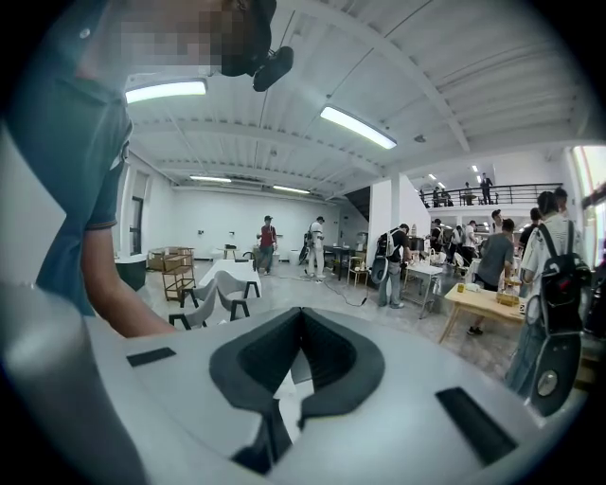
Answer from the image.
Q1. What distance separates pixel [394, 224] from the camera? Reply in plain English.
A1. It's roughly 2.67 meters from the lens.

Q2. Check whether pixel [297, 123] lies at a greater depth than pixel [347, 167]. (Y/N)
A2. N

Q3. Is pixel [283, 262] located more distant from the camera compared to pixel [202, 280]? (Y/N)
A3. Y

Q4. dist pixel [326, 206] to pixel [394, 224]? Reply in plain English.
A4. Just about 2.96 meters.

Q5. What is the distance between the camera and pixel [326, 206]? Reply in plain English.
A5. Looks like 5.26 meters.

